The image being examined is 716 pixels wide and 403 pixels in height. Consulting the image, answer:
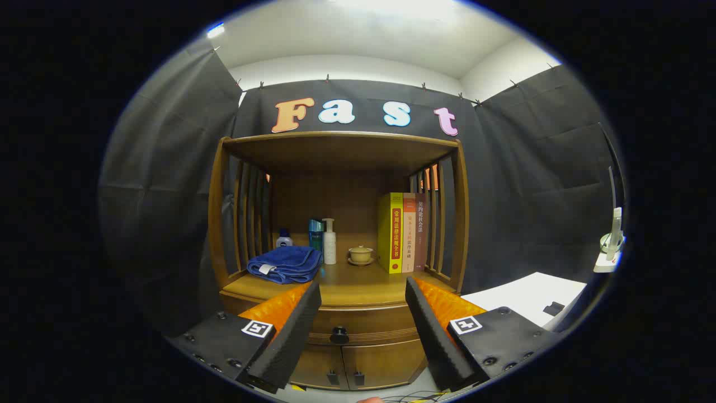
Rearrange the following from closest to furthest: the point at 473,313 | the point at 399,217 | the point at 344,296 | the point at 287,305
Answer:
the point at 473,313, the point at 287,305, the point at 344,296, the point at 399,217

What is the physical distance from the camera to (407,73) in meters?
1.285

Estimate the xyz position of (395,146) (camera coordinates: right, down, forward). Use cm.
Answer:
(7.7, -15.9, 41.1)

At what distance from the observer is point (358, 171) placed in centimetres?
66.5

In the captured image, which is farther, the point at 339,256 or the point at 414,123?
the point at 414,123

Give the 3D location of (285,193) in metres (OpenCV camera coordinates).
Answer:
(-0.305, -0.045, 0.663)

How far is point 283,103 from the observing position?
992mm

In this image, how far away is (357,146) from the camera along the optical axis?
0.418 meters

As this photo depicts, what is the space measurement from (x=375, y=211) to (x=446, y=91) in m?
1.636

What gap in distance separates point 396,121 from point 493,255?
48.77 inches

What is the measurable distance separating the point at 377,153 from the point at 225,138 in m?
0.410

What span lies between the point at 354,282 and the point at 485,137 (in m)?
1.450

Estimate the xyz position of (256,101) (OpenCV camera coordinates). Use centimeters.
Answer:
(-79.4, -87.7, 93.6)

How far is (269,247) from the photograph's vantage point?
23.14 inches

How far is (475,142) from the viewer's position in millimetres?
1064

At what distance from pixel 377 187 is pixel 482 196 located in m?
0.777

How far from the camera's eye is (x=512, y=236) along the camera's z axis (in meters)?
0.853

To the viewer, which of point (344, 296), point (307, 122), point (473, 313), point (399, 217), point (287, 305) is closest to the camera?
point (473, 313)

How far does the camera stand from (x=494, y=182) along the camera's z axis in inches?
39.99

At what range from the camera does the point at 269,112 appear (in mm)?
963

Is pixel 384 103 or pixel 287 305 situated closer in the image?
pixel 287 305

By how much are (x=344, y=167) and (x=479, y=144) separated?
110.1cm

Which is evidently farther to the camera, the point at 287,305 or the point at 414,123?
the point at 414,123
